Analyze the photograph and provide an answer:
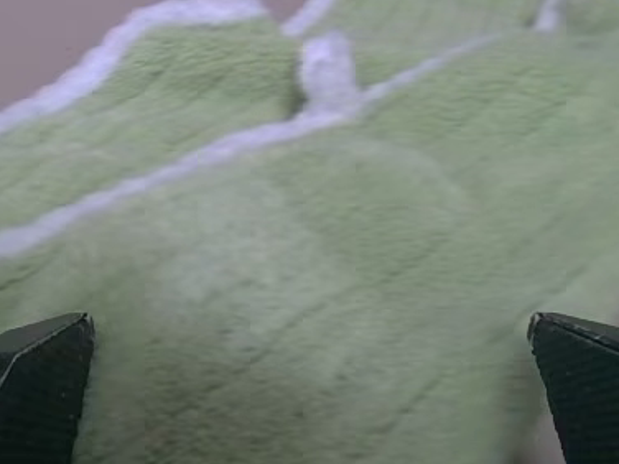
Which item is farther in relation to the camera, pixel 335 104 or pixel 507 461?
pixel 335 104

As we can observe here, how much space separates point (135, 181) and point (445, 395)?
2.59 inches

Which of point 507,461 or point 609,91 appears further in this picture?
point 609,91

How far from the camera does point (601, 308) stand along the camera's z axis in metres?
0.123

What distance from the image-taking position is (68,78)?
14.2cm

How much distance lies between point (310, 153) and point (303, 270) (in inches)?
1.15

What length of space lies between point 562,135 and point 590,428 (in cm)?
8.4

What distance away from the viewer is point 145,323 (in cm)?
9.7

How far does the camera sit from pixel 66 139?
127 millimetres

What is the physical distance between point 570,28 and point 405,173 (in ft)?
0.301

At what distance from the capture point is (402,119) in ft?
0.463

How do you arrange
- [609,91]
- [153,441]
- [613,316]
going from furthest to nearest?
[609,91] > [613,316] > [153,441]

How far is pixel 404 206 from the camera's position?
0.123 meters

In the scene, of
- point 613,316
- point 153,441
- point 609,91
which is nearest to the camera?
point 153,441

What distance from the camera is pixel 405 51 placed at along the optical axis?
6.53 inches

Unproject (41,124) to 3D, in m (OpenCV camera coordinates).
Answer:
(-0.054, -0.022, 0.128)

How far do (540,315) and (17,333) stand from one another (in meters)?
0.074

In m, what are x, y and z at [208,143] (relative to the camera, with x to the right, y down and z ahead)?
(-0.020, -0.017, 0.130)

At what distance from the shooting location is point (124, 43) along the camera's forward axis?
145mm

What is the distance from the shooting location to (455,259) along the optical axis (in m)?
0.119

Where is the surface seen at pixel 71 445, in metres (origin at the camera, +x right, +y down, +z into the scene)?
(-0.032, 0.029, 0.082)

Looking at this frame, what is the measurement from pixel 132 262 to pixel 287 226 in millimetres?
27

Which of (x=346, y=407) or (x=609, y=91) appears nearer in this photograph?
(x=346, y=407)
